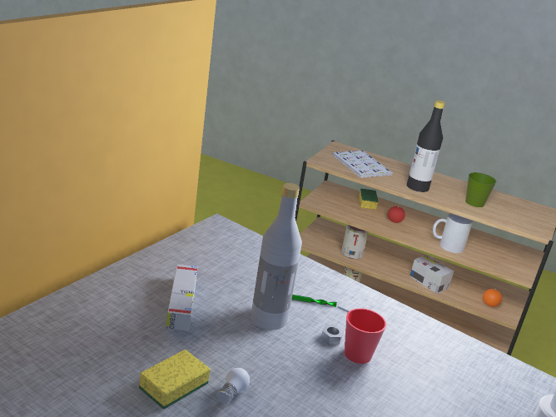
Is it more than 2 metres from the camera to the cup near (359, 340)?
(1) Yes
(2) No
(2)
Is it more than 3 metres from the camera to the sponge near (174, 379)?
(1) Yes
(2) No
(2)
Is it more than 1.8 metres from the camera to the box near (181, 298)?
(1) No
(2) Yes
(1)
